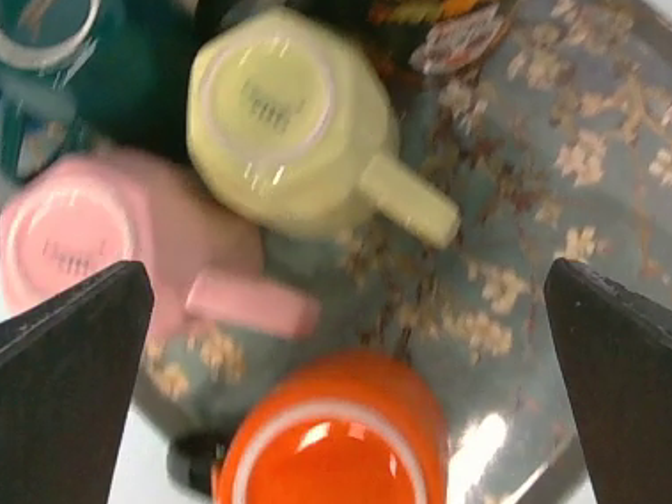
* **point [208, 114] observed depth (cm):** 23.8
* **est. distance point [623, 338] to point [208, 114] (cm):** 16.8
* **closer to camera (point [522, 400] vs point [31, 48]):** point [31, 48]
